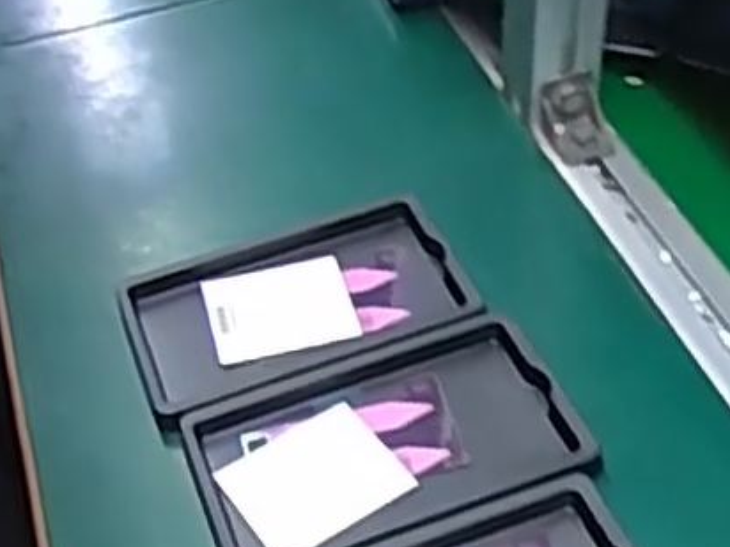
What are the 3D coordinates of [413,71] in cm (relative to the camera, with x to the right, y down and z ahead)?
(3.0, -12.4, 73.7)

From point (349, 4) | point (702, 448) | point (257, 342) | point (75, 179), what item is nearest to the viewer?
point (702, 448)

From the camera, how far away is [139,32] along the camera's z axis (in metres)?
0.76

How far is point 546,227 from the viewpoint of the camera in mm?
608

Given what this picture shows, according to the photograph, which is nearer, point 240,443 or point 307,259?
point 240,443

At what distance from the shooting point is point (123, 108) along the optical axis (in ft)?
2.27

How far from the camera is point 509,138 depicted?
663 mm

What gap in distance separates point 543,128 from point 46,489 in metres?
0.32

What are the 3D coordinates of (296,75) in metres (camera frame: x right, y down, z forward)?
(-0.043, -0.126, 0.758)

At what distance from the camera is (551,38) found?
62.2 cm

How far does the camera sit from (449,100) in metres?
0.70

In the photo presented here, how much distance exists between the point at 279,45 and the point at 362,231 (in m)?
0.21

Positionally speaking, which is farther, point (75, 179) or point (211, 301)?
point (75, 179)

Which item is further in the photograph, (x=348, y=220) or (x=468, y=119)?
(x=468, y=119)

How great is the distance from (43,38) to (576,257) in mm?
373

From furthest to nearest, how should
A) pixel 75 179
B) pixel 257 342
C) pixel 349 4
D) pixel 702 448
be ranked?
pixel 349 4
pixel 75 179
pixel 257 342
pixel 702 448

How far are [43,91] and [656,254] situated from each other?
0.36 metres

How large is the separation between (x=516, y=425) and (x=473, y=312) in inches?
2.41

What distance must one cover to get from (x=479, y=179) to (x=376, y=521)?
0.23m

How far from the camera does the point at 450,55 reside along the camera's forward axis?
2.387 ft

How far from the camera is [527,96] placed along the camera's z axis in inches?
26.15

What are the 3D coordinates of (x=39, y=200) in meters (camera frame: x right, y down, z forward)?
(-0.180, -0.040, 0.652)

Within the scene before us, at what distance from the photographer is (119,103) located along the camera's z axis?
2.281ft
